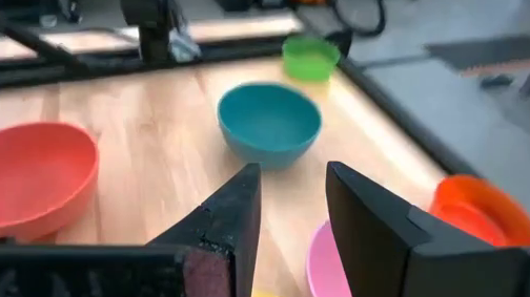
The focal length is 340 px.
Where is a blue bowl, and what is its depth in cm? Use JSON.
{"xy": [268, 114], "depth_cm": 53.8}
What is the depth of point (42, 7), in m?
2.460
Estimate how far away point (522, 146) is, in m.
1.972
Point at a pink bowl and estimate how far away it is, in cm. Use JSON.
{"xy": [328, 287], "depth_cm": 35.5}
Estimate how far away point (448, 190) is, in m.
0.451
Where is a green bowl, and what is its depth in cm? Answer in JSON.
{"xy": [312, 54], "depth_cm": 72.4}
